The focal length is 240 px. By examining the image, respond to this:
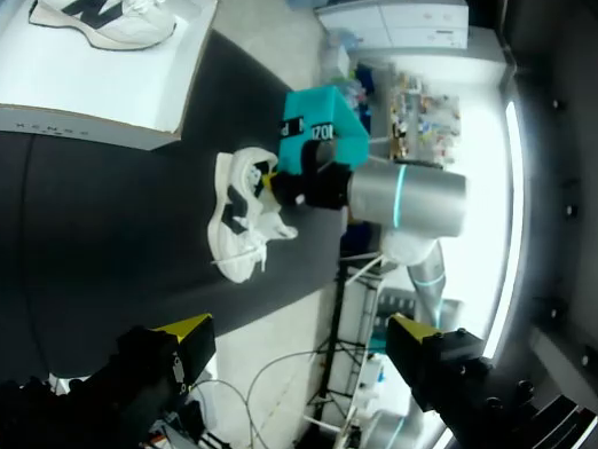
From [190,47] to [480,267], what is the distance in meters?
3.509

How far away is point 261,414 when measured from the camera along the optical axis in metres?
1.986

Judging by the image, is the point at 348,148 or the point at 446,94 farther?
the point at 446,94

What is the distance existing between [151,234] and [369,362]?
10.748ft

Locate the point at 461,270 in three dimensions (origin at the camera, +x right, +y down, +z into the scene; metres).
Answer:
(2.125, 0.604, 2.619)

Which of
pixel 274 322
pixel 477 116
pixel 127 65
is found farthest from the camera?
pixel 477 116

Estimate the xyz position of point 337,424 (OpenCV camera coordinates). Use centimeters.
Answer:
(67.8, 363.9, 325.0)

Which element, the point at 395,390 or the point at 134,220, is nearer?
the point at 134,220

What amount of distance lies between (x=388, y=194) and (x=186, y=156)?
35.9 cm

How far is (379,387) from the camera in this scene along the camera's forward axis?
288.9 centimetres

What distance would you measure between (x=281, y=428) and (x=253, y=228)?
3.374m

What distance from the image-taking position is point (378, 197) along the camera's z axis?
333mm

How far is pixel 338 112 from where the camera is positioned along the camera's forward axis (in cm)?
74.9

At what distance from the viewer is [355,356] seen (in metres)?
3.221

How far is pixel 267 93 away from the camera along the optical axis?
58.3 cm

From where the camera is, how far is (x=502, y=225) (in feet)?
7.890

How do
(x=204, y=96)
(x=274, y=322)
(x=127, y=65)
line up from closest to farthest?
(x=127, y=65) < (x=204, y=96) < (x=274, y=322)

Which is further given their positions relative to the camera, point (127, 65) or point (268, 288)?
point (268, 288)

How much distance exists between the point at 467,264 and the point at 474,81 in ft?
9.188

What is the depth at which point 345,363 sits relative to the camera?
3.290 m

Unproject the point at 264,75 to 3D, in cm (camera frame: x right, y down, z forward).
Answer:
(-9.6, -40.3, 55.9)

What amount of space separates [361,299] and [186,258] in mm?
3163

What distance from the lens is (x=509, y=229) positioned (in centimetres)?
235.2
